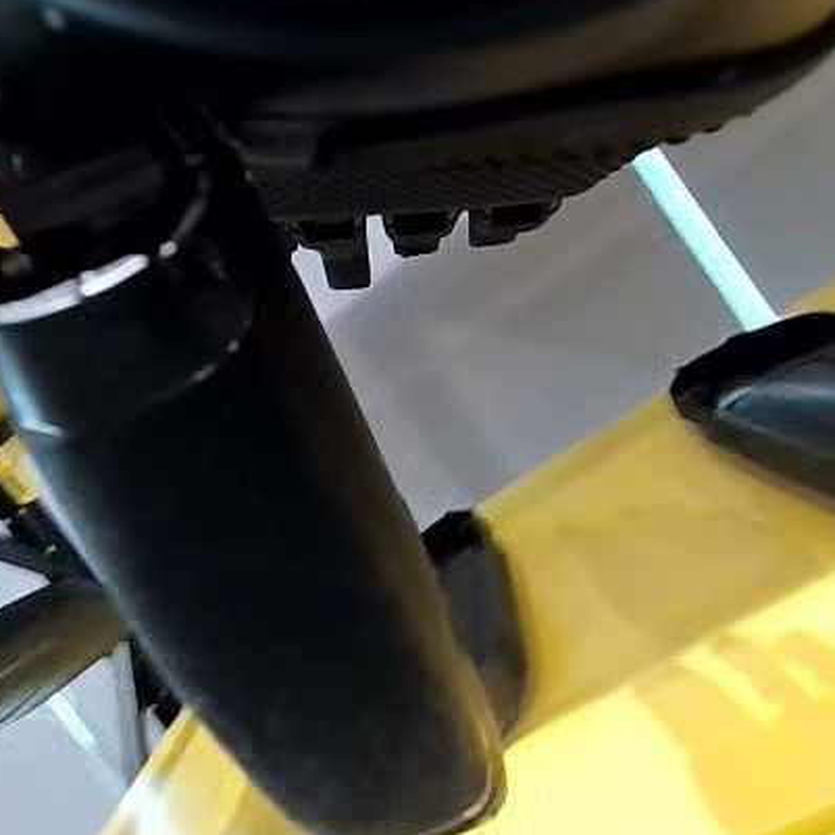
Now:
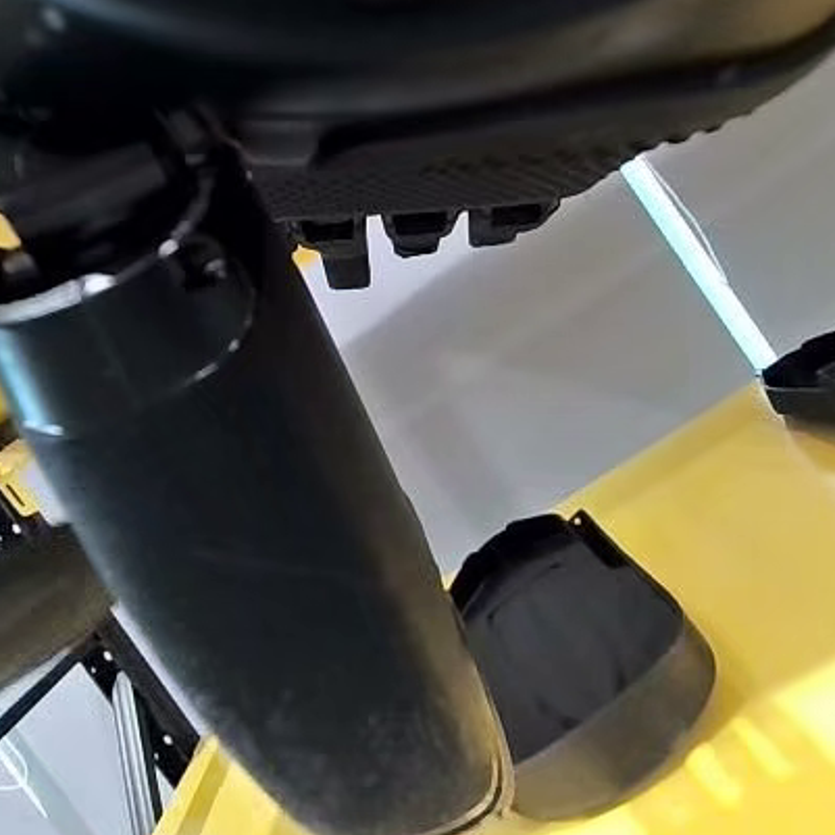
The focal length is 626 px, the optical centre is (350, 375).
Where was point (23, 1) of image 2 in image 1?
on the gripper
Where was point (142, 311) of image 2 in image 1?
on the gripper
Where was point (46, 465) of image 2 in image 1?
on the gripper
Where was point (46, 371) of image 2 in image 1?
on the gripper
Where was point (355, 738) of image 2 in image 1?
on the gripper
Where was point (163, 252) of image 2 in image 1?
on the gripper
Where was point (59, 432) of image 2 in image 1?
on the gripper
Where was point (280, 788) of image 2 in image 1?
on the gripper
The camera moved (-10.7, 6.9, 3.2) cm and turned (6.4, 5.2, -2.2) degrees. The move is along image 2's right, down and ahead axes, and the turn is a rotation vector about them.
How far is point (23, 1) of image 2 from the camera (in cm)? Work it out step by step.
In image 1: it moves with the camera, so can't triangulate
Depth: about 4.8 cm
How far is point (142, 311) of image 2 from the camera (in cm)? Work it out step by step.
In image 1: it moves with the camera, so can't triangulate
Depth: about 5.4 cm
